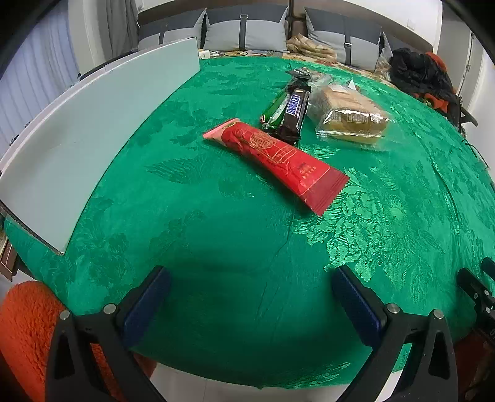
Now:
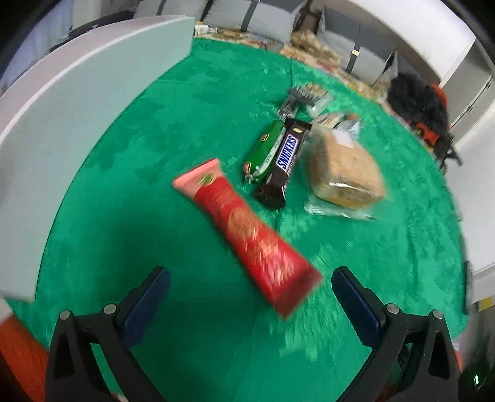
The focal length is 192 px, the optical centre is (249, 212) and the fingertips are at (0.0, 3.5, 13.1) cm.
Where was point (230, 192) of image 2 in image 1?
[249, 126]
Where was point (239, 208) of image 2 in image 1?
[257, 132]
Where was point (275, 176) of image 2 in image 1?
[287, 119]
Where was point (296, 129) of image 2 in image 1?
[298, 90]
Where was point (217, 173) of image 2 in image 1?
[236, 121]
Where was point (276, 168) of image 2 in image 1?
[287, 115]
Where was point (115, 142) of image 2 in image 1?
[150, 129]
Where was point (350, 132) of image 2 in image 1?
[346, 86]
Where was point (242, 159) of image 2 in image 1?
[258, 117]
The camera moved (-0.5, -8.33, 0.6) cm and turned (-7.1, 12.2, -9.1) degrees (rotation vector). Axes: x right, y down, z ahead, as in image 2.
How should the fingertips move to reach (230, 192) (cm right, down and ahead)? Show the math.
In image 1: (249, 126)
Lens distortion: small
Without the rotation = (249, 126) rotated by (7.1, -12.2, 9.1) degrees = (223, 92)
Shift in y = 92 - 192 = -100 px
Pixels from centre = 92 - 212 = -120 px
Depth = (focal length * move down - pixels from centre * move ahead) / shift = (192 * (-8.33) - (-120) * 0.6) / (-100) = (-1599.36 - (-72)) / (-100) = -1527.36 / (-100) = 15.3 cm
Right of the camera = (x - centre x) * depth / focal length = (230 - 249) * 15.3 / 192 = -1.5 cm
Down from the camera = (y - centre y) * depth / focal length = (192 - 212) * 15.3 / 192 = -1.6 cm
From the fingertips = (right, down, depth) - fingertips = (-1.5, -1.6, 15.3) - (0.0, 3.5, 13.1) = (-1.5, -5.1, 2.2) cm
Is that point where the fingertips would close? no
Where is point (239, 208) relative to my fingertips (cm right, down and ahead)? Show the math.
In image 1: (257, 132)
Lens distortion: small
Without the rotation = (257, 132) rotated by (7.1, -12.2, 9.1) degrees = (231, 101)
Shift in y = 101 - 208 = -107 px
Pixels from centre = 101 - 212 = -111 px
Depth = (focal length * move down - pixels from centre * move ahead) / shift = (192 * (-8.33) - (-111) * 0.6) / (-107) = (-1599.36 - (-66.6)) / (-107) = -1532.76 / (-107) = 14.3 cm
Right of the camera = (x - centre x) * depth / focal length = (239 - 249) * 14.3 / 192 = -0.7 cm
Down from the camera = (y - centre y) * depth / focal length = (208 - 212) * 14.3 / 192 = -0.3 cm
From the fingertips = (right, down, depth) - fingertips = (-0.7, -0.3, 14.3) - (0.0, 3.5, 13.1) = (-0.7, -3.8, 1.2) cm
Is that point where the fingertips would close? no
